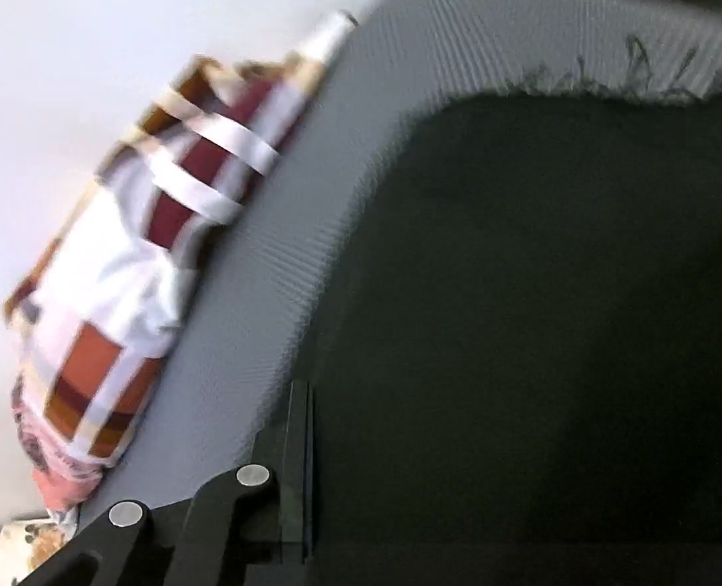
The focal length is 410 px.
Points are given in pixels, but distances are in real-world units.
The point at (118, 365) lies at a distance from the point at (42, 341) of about 0.11 m.
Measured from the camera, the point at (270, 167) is 0.33 m away.
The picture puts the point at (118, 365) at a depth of 0.35 m.
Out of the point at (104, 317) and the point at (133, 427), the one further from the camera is the point at (133, 427).
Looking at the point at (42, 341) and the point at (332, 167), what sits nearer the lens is the point at (332, 167).
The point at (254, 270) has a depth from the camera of 0.29 m.
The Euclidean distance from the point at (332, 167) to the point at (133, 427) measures 0.35 m.
